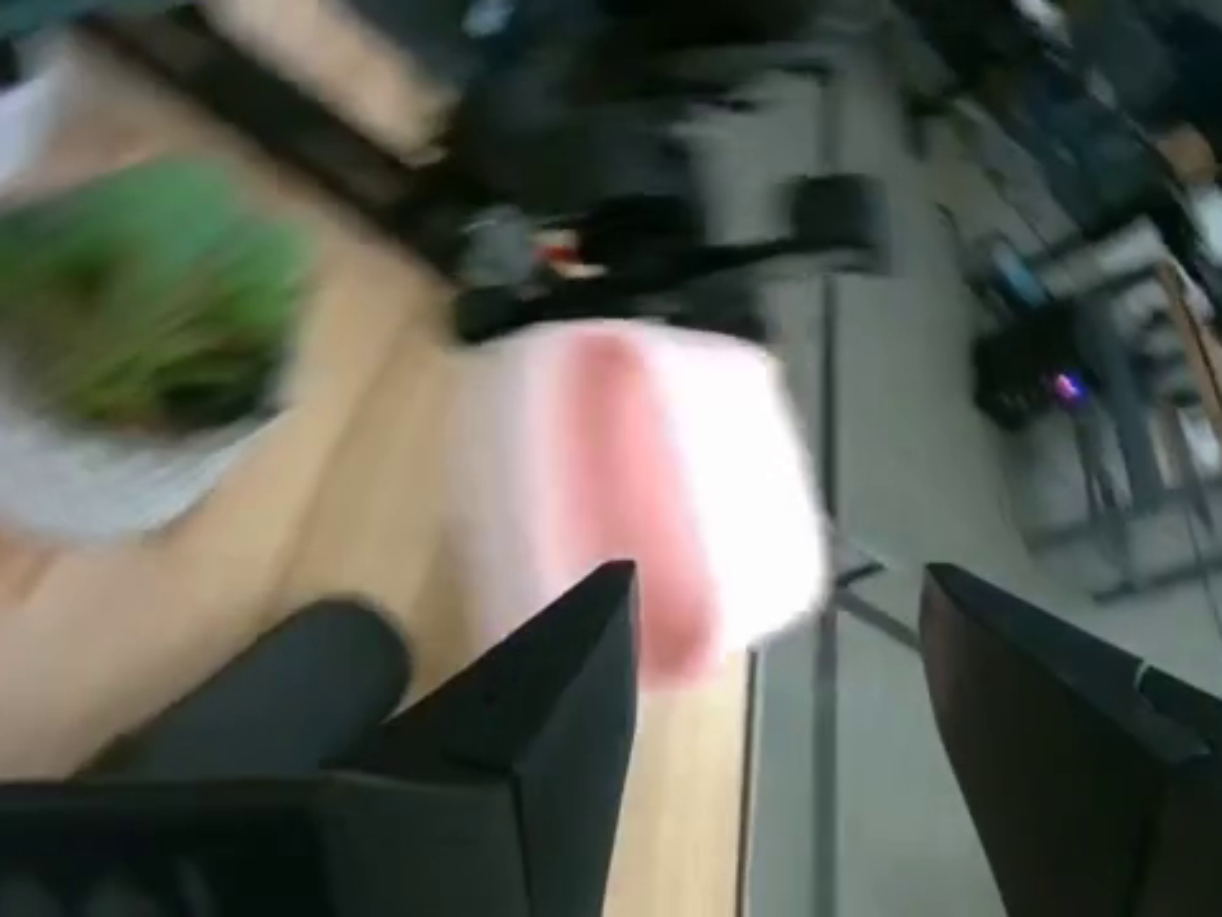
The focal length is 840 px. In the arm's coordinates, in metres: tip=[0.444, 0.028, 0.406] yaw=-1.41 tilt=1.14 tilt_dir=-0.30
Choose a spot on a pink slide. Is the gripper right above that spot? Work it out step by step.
Pink slide: at (683, 475)
Spot straight below the gripper: (84, 882)
Gap right in the image: about 0.047 m
Gap up in the image: about 0.076 m
Image right, in the arm's axes = (cos(yaw), sin(yaw)) = (cos(-1.41), sin(-1.41)) = (0.160, -0.987)
Image up, in the arm's axes = (-sin(yaw), cos(yaw)) = (0.987, 0.160)
Move = gap right * image right + gap up * image up = 0.047 * (0.160, -0.987) + 0.076 * (0.987, 0.160) = (0.083, -0.034) m
Target = tip + move = (0.444, 0.028) + (0.083, -0.034) = (0.527, -0.006) m
Length of the move = sqrt(0.083^2 + (-0.034)^2) = 0.090 m
Lined up (within 0.02 m)? 0.090 >= 0.02, so no
